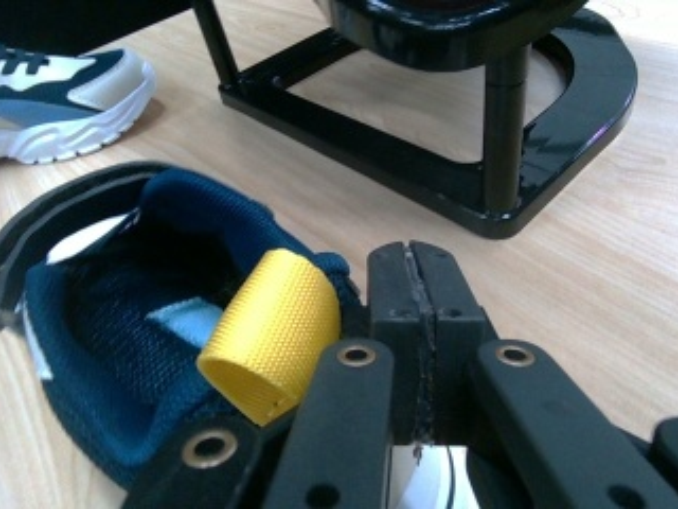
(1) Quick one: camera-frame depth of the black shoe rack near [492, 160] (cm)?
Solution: roughly 19.6 centimeters
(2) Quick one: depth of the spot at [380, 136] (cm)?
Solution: roughly 27.7 centimeters
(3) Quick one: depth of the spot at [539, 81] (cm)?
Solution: roughly 30.5 centimeters
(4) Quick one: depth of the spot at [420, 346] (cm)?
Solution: roughly 7.7 centimeters
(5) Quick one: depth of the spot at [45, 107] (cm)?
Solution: roughly 33.7 centimeters
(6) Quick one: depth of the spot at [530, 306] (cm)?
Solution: roughly 19.0 centimeters
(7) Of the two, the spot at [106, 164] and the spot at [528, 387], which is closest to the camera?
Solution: the spot at [528, 387]
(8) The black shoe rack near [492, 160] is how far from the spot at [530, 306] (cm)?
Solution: roughly 6.5 centimeters
